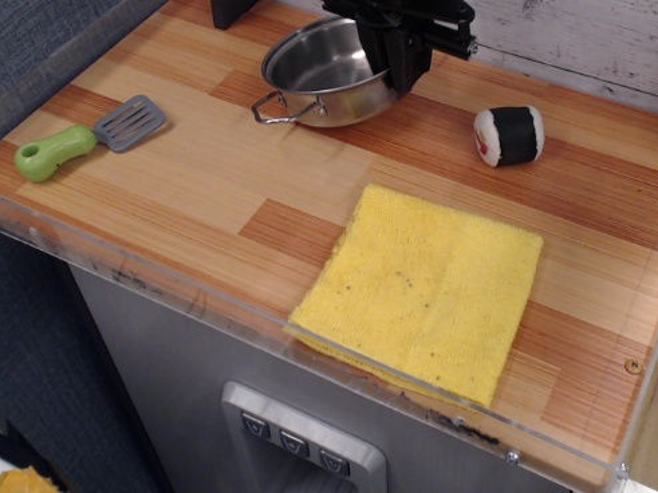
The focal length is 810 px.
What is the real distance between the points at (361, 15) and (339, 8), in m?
0.03
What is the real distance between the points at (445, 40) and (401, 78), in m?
0.04
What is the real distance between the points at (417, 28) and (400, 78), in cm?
3.9
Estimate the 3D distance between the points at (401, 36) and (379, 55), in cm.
3.2
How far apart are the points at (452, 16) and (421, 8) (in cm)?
1.8
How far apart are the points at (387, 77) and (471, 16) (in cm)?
8.4
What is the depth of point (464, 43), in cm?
43.1
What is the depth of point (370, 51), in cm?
46.8
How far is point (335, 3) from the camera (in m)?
0.47
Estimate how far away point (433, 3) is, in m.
0.43
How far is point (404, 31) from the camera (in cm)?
43.8
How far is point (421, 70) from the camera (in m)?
0.48
